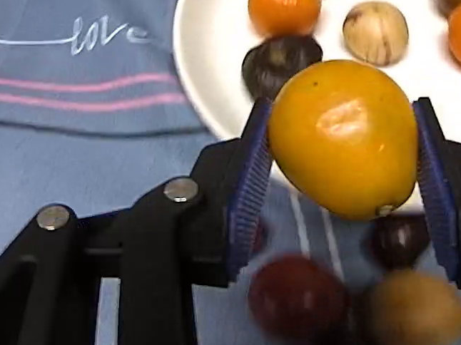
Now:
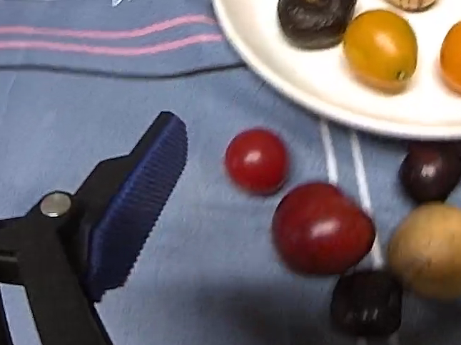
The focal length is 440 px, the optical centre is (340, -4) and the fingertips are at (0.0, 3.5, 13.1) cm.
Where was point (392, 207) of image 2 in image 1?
[364, 275]
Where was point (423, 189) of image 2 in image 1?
[394, 257]
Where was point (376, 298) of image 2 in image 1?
out of view
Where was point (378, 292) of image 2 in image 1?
out of view
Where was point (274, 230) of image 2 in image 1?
[251, 298]
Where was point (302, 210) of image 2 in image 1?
[278, 280]
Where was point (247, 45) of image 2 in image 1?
[209, 108]
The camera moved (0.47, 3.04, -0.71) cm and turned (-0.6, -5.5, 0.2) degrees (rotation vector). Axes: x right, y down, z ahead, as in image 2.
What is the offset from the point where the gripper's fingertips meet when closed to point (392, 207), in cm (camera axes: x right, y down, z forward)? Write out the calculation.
Match in image 1: (364, 275)
Lens distortion: too large to triangulate
Depth by eye ~ 18.7 cm
Right of the camera ~ 2.4 cm
Down from the camera ~ 9.9 cm
From the fingertips = (right, down, depth) - fingertips = (2.4, 9.9, 18.7) - (0.0, 3.5, 13.1) = (2.4, 6.4, 5.6) cm
Is that point where the fingertips would close? no
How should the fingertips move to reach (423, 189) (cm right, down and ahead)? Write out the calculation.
Match in image 1: (394, 257)
Lens distortion: too large to triangulate
Depth by eye ~ 17.6 cm
Right of the camera ~ 3.6 cm
Down from the camera ~ 8.4 cm
From the fingertips = (right, down, depth) - fingertips = (3.6, 8.4, 17.6) - (0.0, 3.5, 13.1) = (3.6, 4.9, 4.5) cm
Is that point where the fingertips would close? no
